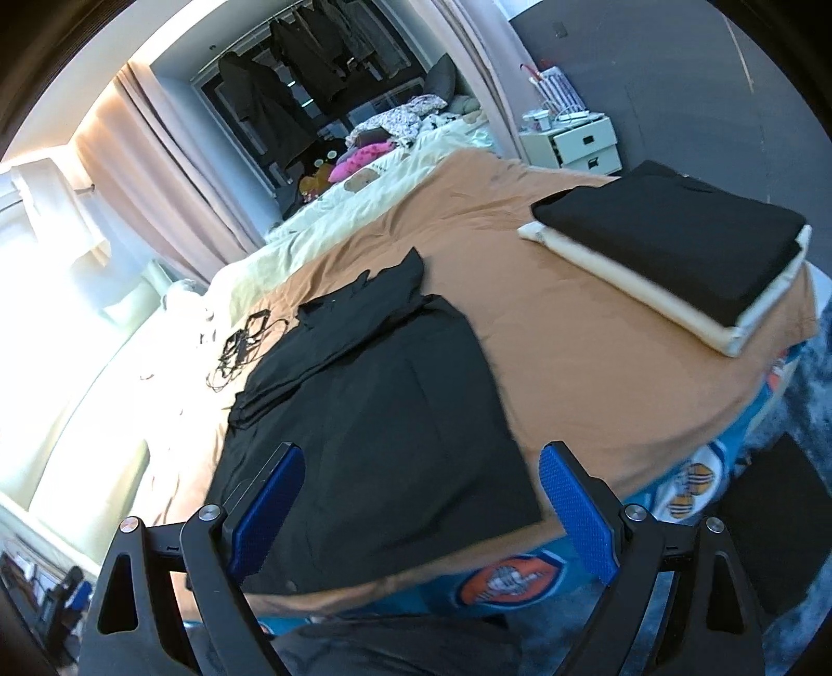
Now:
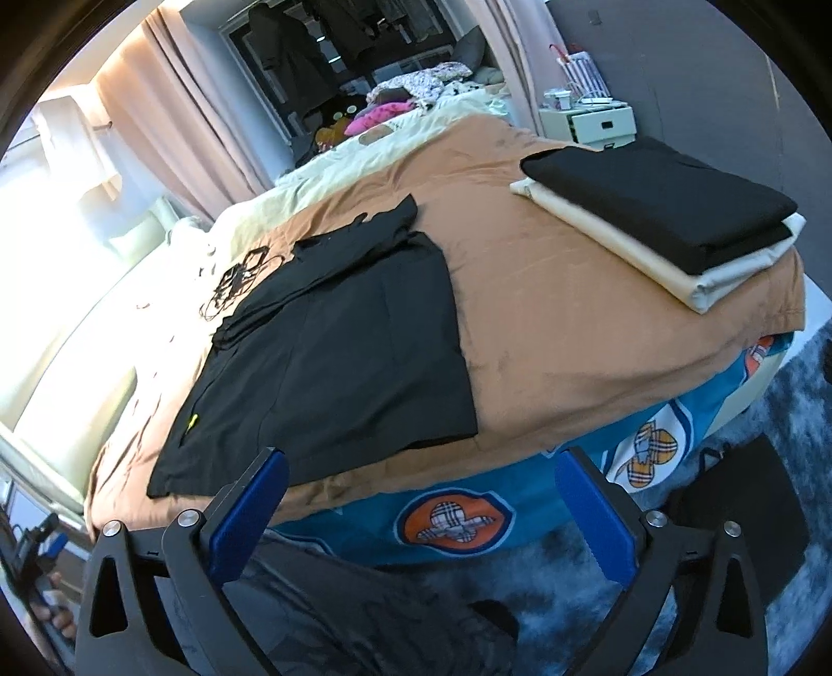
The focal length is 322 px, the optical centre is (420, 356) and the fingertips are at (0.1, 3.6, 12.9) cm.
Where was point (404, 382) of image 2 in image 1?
[462, 479]
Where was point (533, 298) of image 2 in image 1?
[573, 366]
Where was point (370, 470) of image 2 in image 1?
[435, 563]
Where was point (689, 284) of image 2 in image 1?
[725, 336]
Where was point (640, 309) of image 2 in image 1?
[679, 364]
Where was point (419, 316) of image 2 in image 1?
[461, 400]
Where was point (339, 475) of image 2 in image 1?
[404, 571]
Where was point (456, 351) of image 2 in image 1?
[507, 437]
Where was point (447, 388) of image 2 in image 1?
[507, 479]
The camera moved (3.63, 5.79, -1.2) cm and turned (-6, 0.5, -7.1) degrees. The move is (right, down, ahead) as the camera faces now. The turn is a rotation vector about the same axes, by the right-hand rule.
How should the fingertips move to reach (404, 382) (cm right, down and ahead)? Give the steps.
Match in image 1: (462, 479)
Lens distortion: too large to triangulate
Estimated depth ≈ 28.5 cm
Right of the camera = (x - centre x) × depth / focal length = (404 - 420) × 28.5 / 322 = -1.4 cm
Down from the camera = (y - centre y) × depth / focal length = (382 - 356) × 28.5 / 322 = 2.3 cm
Offset = (right, down, depth) - fingertips = (-1.4, 2.3, 28.5) - (0.1, 3.6, 12.9) = (-1.5, -1.3, 15.6) cm
Between the fingers? no
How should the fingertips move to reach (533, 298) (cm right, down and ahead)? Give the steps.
Match in image 1: (573, 366)
Lens distortion: too large to triangulate
Estimated depth ≈ 32.2 cm
Right of the camera ≈ 11.9 cm
Down from the camera ≈ -6.2 cm
Offset = (right, down, depth) - fingertips = (11.9, -6.2, 32.2) - (0.1, 3.6, 12.9) = (11.8, -9.8, 19.3) cm
Between the fingers? no
